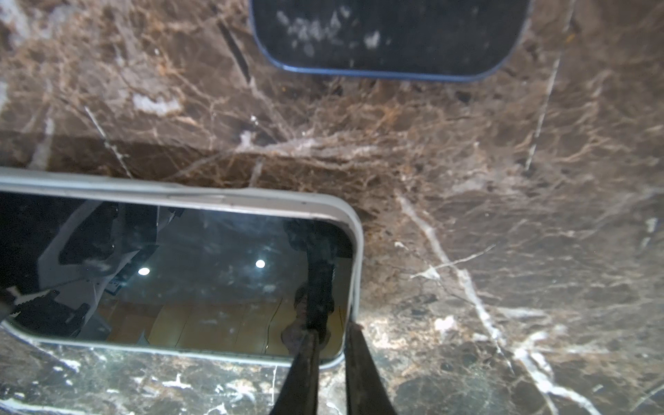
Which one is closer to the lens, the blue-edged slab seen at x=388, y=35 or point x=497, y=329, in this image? the blue-edged slab seen at x=388, y=35
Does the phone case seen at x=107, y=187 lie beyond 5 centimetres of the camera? yes
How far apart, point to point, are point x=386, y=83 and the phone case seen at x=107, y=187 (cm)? 9.9 centimetres
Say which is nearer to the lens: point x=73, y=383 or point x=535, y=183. point x=535, y=183
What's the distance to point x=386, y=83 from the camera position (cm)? 7.1 centimetres
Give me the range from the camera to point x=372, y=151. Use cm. 7.8 centimetres
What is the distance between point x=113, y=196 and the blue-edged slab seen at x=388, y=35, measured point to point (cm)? 10.0 centimetres
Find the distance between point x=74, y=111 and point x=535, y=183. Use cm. 15.8 centimetres
